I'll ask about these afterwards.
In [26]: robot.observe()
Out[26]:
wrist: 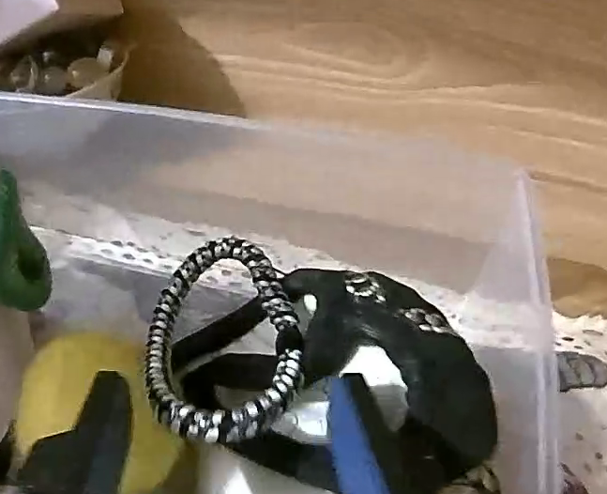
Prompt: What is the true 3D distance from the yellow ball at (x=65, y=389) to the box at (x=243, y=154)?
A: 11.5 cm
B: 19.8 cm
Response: A

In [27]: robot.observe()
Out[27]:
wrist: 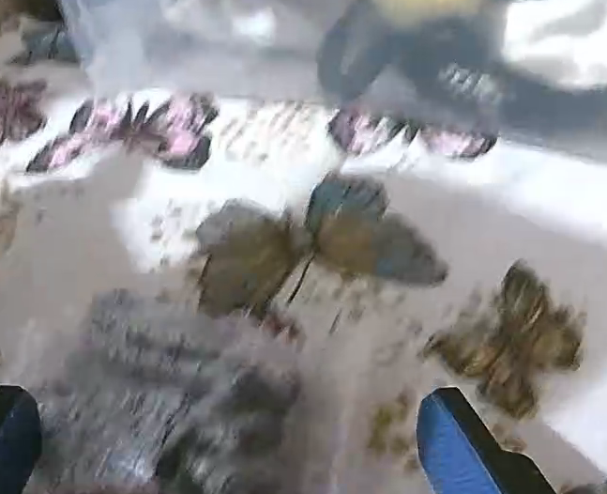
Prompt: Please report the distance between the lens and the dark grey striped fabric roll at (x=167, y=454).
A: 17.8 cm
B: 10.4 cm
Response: B

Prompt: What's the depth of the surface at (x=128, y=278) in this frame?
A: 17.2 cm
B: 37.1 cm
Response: A

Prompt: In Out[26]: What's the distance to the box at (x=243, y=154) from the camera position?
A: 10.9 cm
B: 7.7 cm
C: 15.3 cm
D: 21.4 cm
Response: D

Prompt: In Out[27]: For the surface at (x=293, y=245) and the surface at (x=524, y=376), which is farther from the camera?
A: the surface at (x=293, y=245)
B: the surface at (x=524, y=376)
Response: A

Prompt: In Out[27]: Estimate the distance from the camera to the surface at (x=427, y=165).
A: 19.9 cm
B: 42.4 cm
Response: A

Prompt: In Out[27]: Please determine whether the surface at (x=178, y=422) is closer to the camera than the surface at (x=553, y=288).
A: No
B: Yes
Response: B

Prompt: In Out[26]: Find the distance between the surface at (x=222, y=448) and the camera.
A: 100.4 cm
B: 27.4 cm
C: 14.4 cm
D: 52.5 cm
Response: C

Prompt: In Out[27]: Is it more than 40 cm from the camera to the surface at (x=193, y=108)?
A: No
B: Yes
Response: A

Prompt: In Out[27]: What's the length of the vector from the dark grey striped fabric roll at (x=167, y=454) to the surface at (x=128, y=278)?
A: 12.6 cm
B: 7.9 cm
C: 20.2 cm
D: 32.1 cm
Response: B

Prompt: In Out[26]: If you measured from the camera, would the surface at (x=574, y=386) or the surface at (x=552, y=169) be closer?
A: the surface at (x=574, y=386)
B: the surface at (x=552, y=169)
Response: A

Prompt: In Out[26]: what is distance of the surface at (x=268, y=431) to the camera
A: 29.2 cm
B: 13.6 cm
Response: B

